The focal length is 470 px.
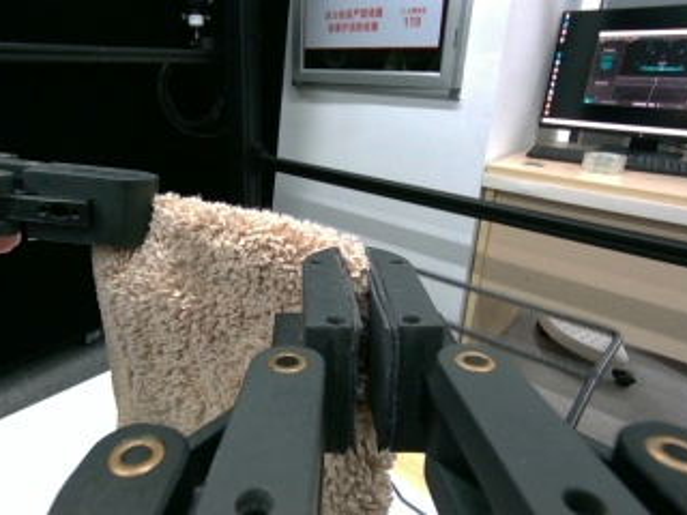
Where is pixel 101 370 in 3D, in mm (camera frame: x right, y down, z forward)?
(-839, 392, 1558)

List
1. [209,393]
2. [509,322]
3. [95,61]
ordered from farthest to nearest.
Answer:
[509,322] > [95,61] > [209,393]

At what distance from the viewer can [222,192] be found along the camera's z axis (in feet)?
5.656

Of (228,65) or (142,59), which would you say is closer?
(142,59)

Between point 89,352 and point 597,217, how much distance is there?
1685mm

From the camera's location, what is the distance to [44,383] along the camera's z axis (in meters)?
1.472

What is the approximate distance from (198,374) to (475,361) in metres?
0.113

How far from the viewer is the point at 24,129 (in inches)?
44.60

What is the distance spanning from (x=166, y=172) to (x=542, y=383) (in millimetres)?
1470

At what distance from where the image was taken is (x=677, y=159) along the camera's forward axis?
1.483m

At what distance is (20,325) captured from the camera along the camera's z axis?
1.414 meters

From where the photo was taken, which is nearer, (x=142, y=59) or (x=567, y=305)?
(x=142, y=59)

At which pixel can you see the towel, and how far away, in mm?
[211, 312], 152 mm

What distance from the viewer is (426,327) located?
8.0cm

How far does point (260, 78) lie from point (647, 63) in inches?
46.78

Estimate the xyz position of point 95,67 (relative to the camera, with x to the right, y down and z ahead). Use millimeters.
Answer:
(-681, -522, 1227)

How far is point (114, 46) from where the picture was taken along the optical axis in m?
1.249

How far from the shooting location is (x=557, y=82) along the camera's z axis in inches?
61.44
